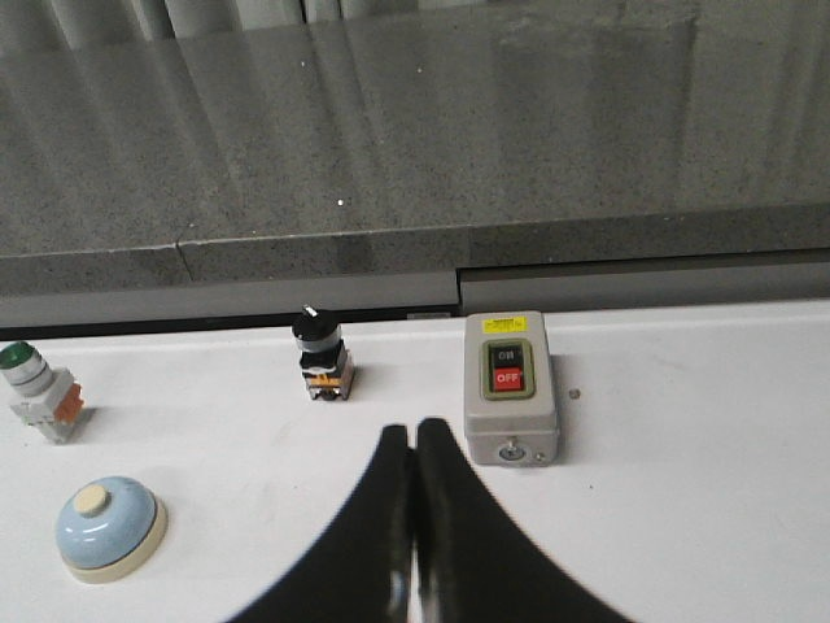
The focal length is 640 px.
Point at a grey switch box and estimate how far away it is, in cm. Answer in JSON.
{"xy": [511, 427], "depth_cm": 40.1}
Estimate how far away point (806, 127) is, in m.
0.54
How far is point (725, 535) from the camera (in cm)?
37.1
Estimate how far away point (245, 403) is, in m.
0.51
